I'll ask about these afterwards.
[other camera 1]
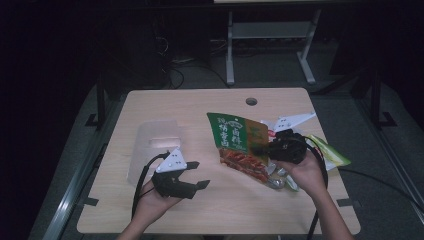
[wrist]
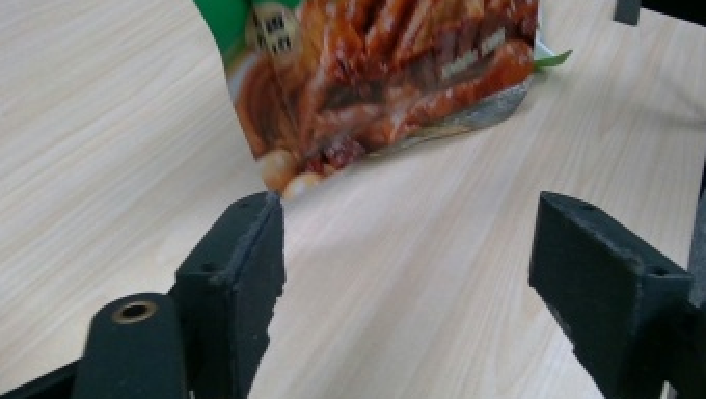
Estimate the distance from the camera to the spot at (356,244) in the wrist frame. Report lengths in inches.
~9.9 in

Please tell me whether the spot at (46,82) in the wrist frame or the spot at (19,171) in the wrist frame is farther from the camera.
the spot at (46,82) in the wrist frame

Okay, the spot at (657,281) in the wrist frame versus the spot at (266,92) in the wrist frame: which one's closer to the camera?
the spot at (657,281) in the wrist frame

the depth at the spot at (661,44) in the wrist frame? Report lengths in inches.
~14.8 in

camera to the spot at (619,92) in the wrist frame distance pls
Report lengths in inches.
~13.2 in

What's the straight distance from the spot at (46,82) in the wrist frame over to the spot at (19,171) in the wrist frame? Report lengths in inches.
~3.4 in

